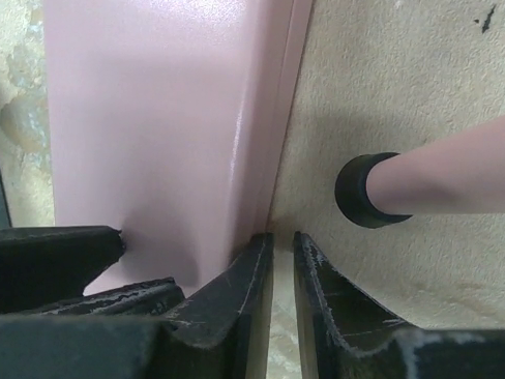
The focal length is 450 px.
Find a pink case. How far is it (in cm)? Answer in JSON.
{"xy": [177, 8], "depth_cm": 10.6}
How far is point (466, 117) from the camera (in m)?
0.12
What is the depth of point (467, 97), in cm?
11.5
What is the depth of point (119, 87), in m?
0.12
